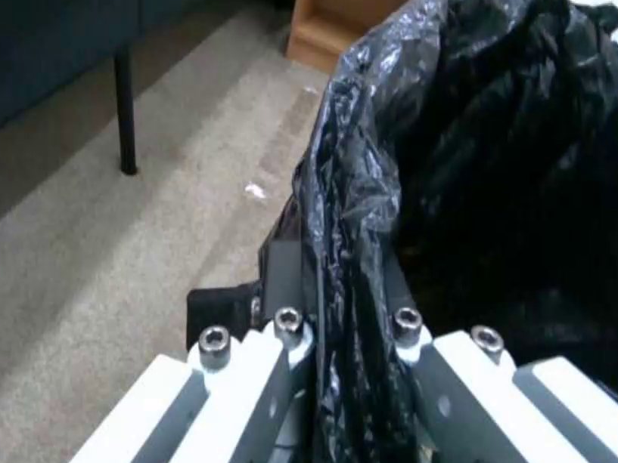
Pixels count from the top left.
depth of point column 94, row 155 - 63.3 cm
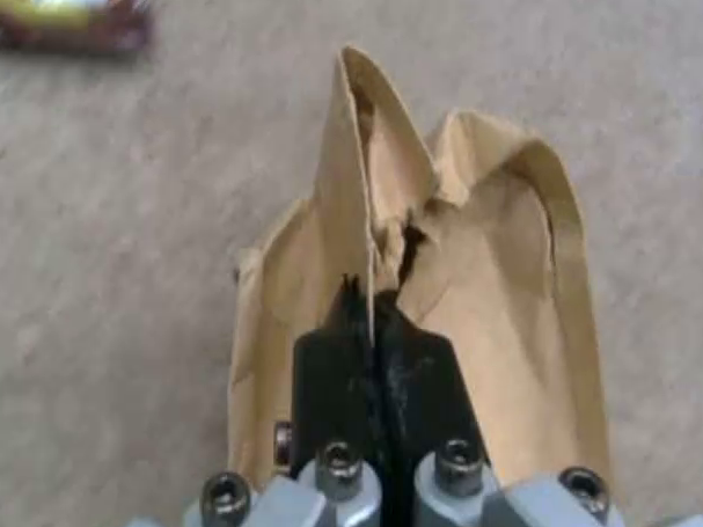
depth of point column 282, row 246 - 16.3 cm
